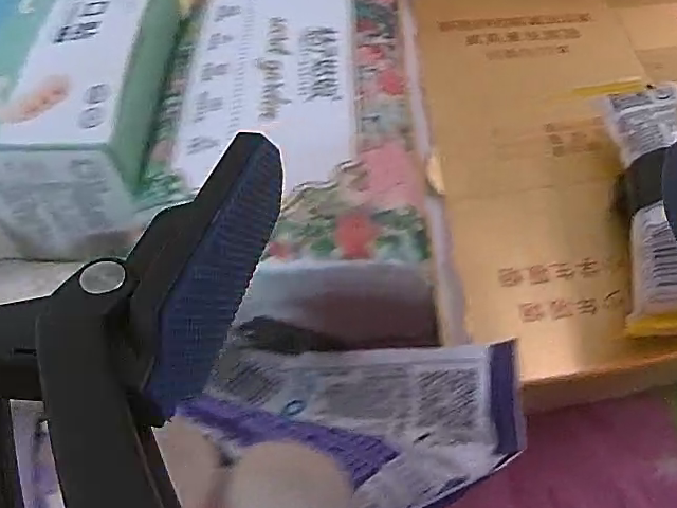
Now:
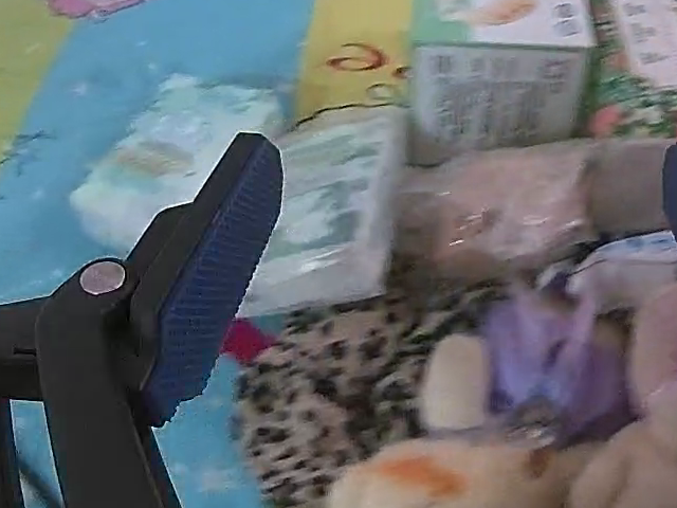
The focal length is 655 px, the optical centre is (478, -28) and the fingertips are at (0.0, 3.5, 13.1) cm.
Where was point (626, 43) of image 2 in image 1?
[181, 124]
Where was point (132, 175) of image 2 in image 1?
out of view
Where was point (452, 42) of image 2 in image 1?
out of view
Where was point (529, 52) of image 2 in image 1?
[47, 153]
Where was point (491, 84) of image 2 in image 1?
[35, 185]
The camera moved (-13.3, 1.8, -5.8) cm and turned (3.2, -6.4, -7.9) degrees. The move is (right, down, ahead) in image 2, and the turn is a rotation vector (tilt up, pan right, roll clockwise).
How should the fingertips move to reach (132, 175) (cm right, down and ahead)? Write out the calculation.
In image 1: out of view, so can't triangulate
Depth ~ 19.6 cm
Right of the camera ~ -11.9 cm
Down from the camera ~ 7.0 cm
Offset = (right, down, depth) - fingertips = (-11.9, 7.0, 19.6) - (0.0, 3.5, 13.1) = (-11.9, 3.5, 6.5) cm
Between the fingers? no
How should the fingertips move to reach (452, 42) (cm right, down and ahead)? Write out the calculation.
In image 1: out of view, so can't triangulate
Depth ~ 22.3 cm
Right of the camera = (x - centre x) * depth / focal length = (452 - 478) * 22.3 / 655 = -0.9 cm
Down from the camera = (y - centre y) * depth / focal length = (42 - (-28)) * 22.3 / 655 = 2.4 cm
Offset = (right, down, depth) - fingertips = (-0.9, 2.4, 22.3) - (0.0, 3.5, 13.1) = (-0.9, -1.1, 9.2) cm
Between the fingers? no
